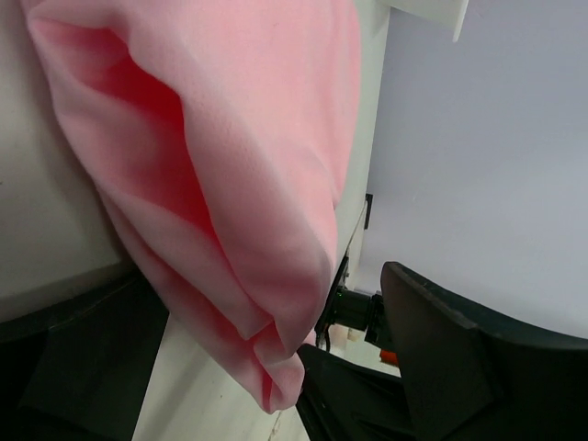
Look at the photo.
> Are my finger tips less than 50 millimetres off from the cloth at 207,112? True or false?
False
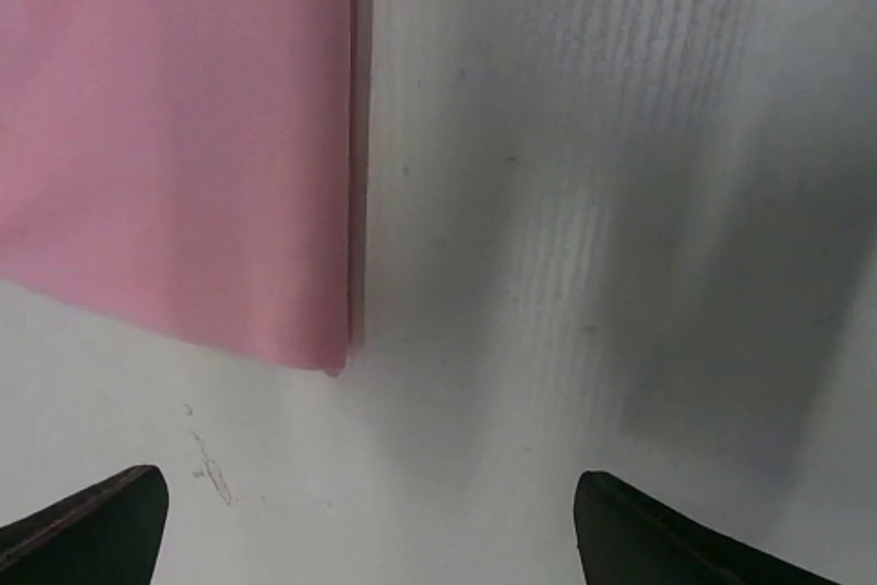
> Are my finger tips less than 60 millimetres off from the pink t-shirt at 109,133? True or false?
False
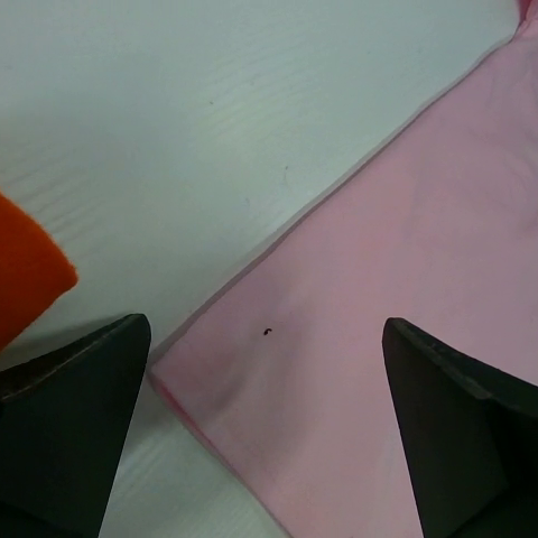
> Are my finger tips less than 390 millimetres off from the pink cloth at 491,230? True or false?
True
